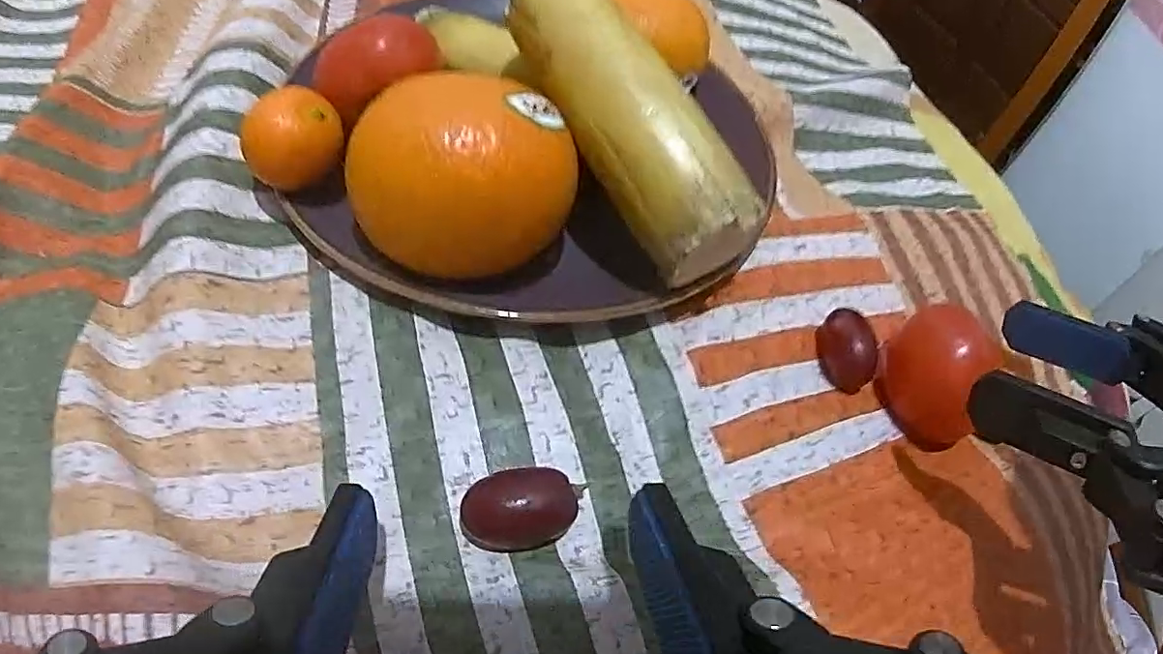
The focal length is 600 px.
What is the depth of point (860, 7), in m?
1.64
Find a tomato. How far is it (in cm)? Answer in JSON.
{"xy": [937, 357], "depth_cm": 15.4}
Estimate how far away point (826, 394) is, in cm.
17.2
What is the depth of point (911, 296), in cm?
20.7
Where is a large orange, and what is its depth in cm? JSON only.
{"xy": [463, 165], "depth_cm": 14.3}
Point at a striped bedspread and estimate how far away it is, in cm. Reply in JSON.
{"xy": [49, 383], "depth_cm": 13.6}
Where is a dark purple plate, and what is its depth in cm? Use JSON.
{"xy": [592, 275], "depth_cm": 18.2}
